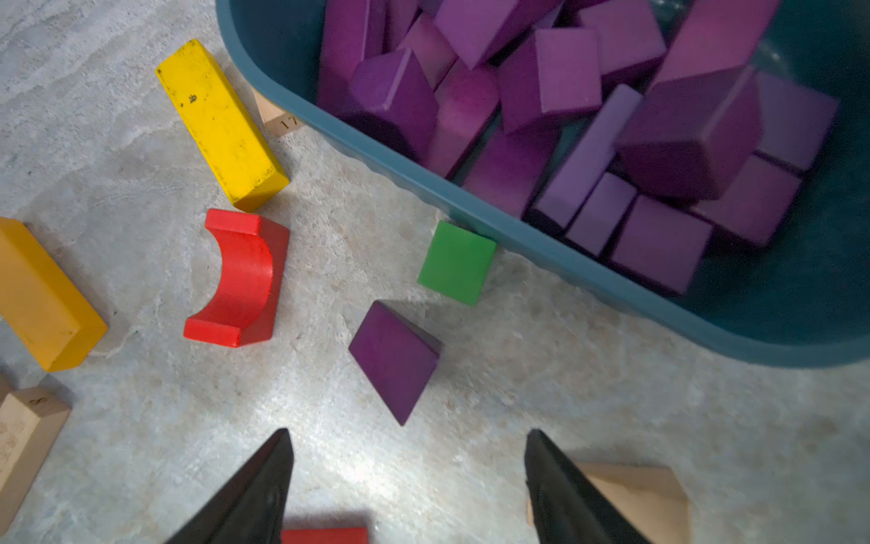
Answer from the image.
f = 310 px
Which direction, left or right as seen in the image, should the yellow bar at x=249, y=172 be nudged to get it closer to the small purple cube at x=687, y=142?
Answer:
right
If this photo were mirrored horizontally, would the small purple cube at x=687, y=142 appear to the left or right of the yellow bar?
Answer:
left
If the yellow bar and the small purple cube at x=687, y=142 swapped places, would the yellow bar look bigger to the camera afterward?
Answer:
yes
